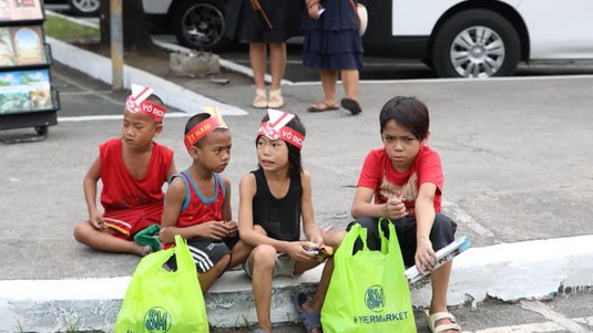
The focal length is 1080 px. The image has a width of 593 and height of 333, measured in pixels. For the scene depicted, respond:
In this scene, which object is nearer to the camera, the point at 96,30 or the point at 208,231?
the point at 208,231

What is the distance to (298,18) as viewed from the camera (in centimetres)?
918

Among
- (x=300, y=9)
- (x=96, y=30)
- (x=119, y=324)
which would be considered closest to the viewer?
(x=119, y=324)

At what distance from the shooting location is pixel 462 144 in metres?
7.90

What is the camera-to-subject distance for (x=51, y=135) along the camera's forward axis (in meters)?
8.40

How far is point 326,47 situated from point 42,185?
10.1 ft

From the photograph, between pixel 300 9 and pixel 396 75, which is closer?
pixel 300 9

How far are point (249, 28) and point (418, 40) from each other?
215cm

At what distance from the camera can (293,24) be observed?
918 cm

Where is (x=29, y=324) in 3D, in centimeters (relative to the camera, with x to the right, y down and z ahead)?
(-116, 69, 468)

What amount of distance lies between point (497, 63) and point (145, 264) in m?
7.06

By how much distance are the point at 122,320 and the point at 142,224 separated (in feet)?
3.17

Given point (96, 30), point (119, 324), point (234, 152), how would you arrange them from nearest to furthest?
point (119, 324) < point (234, 152) < point (96, 30)

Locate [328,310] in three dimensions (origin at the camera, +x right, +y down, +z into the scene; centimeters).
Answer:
(14, 61, 458)

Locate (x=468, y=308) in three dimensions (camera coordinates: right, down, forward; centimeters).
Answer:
(81, 67, 514)

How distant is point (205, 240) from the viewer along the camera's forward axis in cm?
471

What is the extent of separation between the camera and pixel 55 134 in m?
8.45

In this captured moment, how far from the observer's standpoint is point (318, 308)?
4.79 metres

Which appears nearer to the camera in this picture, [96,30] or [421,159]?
[421,159]

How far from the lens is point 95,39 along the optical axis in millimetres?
13664

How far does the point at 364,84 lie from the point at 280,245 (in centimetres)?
600

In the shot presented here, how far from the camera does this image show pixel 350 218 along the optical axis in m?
5.93

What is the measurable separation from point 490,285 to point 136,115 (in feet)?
6.13
